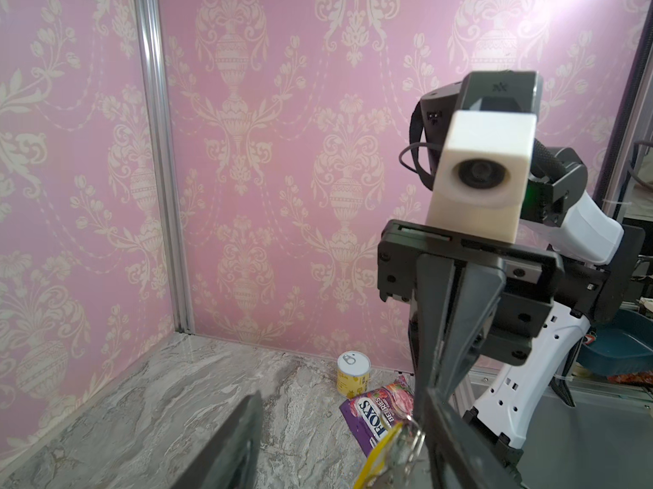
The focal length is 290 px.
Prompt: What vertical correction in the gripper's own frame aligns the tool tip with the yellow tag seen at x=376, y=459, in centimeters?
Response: Down 4.3 cm.

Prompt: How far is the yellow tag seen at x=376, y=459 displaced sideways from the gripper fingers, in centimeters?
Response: Right 1.5 cm.

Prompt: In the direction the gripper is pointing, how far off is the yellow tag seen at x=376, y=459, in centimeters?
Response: 0.8 cm.

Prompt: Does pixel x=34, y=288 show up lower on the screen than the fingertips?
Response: No.

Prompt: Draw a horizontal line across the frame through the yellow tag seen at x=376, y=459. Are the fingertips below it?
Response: No.

